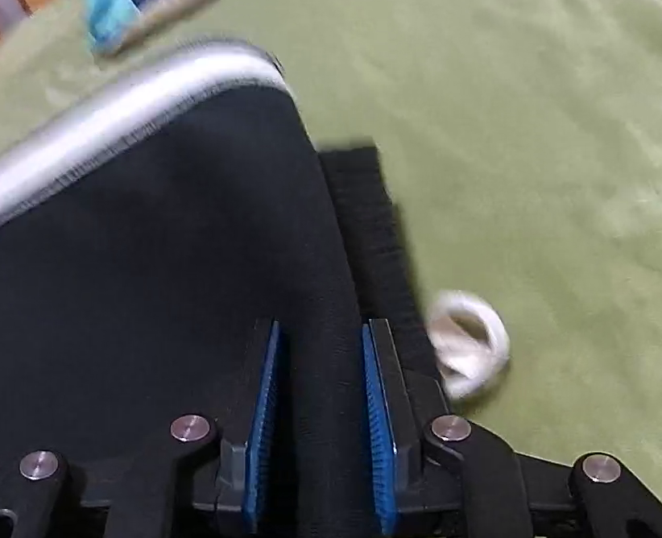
Q: Find which of the spot at pixel 600,81 and the spot at pixel 652,229 lies farther from the camera.
A: Looks like the spot at pixel 600,81.
Q: how far away is the spot at pixel 628,14 from the camera in this shot
Give it in mm.
A: 291 mm or so.
Q: Work out how far the spot at pixel 136,534 is from the camera's viewpoint. Give it in mm.
A: The camera is 57 mm from the spot at pixel 136,534.
